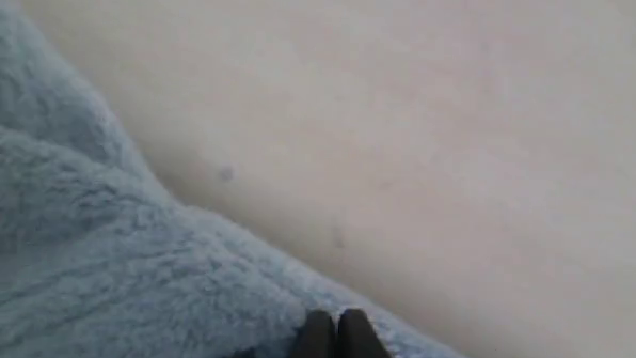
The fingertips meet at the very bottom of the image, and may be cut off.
how far is the towel @ [150, 315] away from the gripper tips
1) 0.8 inches
2) 2.8 inches
3) 1.2 inches
4) 1.9 inches
Answer: 4
